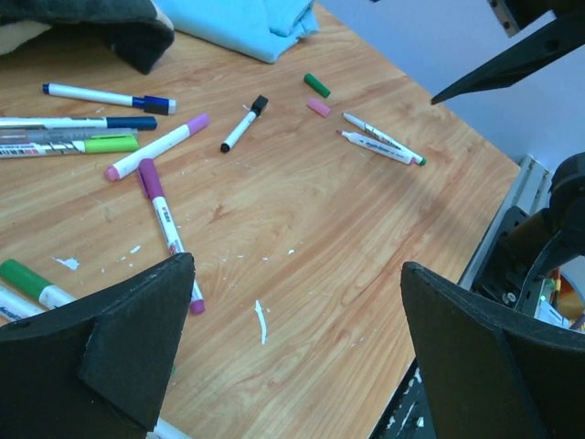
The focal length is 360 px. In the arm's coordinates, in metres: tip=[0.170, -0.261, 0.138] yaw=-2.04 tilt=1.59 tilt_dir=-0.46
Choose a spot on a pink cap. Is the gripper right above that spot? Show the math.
Pink cap: at (313, 104)
Where the gripper would land: (228, 366)
Gap right in the picture ≈ 0.056 m
Gap up in the picture ≈ 0.332 m
Picture right, in the arm's axes = (cos(yaw), sin(yaw)) = (cos(-2.04), sin(-2.04)) = (-0.452, -0.892)
Picture up, in the arm's axes = (-sin(yaw), cos(yaw)) = (0.892, -0.452)
Move = gap right · picture right + gap up · picture up = 0.056 · (-0.452, -0.892) + 0.332 · (0.892, -0.452) = (0.271, -0.200) m
Goal = tip + move = (0.170, -0.261) + (0.271, -0.200) = (0.441, -0.461) m
Length of the move = √(0.271² + (-0.200)²) = 0.337 m
Lined up (within 0.02 m)? 0.337 ≥ 0.02, so no
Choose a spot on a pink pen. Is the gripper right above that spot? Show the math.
Pink pen: at (149, 180)
Where the gripper would land: (228, 366)
Gap right in the picture ≈ -0.089 m
Gap up in the picture ≈ 0.130 m
Picture right, in the arm's axes = (cos(yaw), sin(yaw)) = (cos(-2.04), sin(-2.04)) = (-0.452, -0.892)
Picture up, in the arm's axes = (-sin(yaw), cos(yaw)) = (0.892, -0.452)
Move = gap right · picture right + gap up · picture up = -0.089 · (-0.452, -0.892) + 0.130 · (0.892, -0.452) = (0.156, 0.021) m
Goal = tip + move = (0.170, -0.261) + (0.156, 0.021) = (0.326, -0.240) m
Length of the move = √(0.156² + 0.021²) = 0.157 m
Lined up (within 0.02 m)? 0.157 ≥ 0.02, so no
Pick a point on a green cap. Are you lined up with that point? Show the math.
Green cap: at (111, 142)
Where the gripper would land: (228, 366)
Gap right in the picture ≈ -0.130 m
Gap up in the picture ≈ 0.158 m
Picture right, in the arm's axes = (cos(yaw), sin(yaw)) = (cos(-2.04), sin(-2.04)) = (-0.452, -0.892)
Picture up, in the arm's axes = (-sin(yaw), cos(yaw)) = (0.892, -0.452)
Move = gap right · picture right + gap up · picture up = -0.130 · (-0.452, -0.892) + 0.158 · (0.892, -0.452) = (0.200, 0.045) m
Goal = tip + move = (0.170, -0.261) + (0.200, 0.045) = (0.370, -0.216) m
Length of the move = √(0.200² + 0.045²) = 0.205 m
Lined up (within 0.02 m)? 0.205 ≥ 0.02, so no
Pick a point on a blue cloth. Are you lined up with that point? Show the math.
Blue cloth: at (254, 27)
Where the gripper would land: (228, 366)
Gap right in the picture ≈ -0.041 m, ignoring height (the point only appears right of the landing spot because of the viewpoint)
Gap up in the picture ≈ 0.423 m
Picture right, in the arm's axes = (cos(yaw), sin(yaw)) = (cos(-2.04), sin(-2.04)) = (-0.452, -0.892)
Picture up, in the arm's axes = (-sin(yaw), cos(yaw)) = (0.892, -0.452)
Move = gap right · picture right + gap up · picture up = -0.041 · (-0.452, -0.892) + 0.423 · (0.892, -0.452) = (0.396, -0.155) m
Goal = tip + move = (0.170, -0.261) + (0.396, -0.155) = (0.566, -0.416) m
Length of the move = √(0.396² + (-0.155)²) = 0.425 m
Lined up (within 0.02 m)? 0.425 ≥ 0.02, so no
